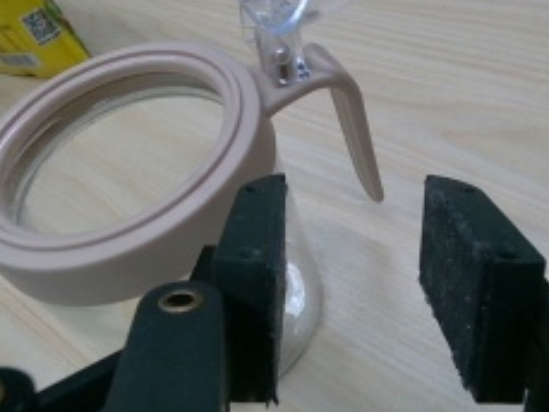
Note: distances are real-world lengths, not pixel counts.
spatial distance the spot at (183, 123) to the spot at (545, 384): 0.239 m
camera-to-spot at (394, 75) distance: 0.267 m
range to the spot at (468, 214): 0.085 m
Euclidean the spot at (204, 235)–the spot at (252, 235): 0.037 m
the spot at (204, 235)-to-spot at (183, 123) depth gap: 0.166 m
depth at the spot at (260, 216): 0.087 m
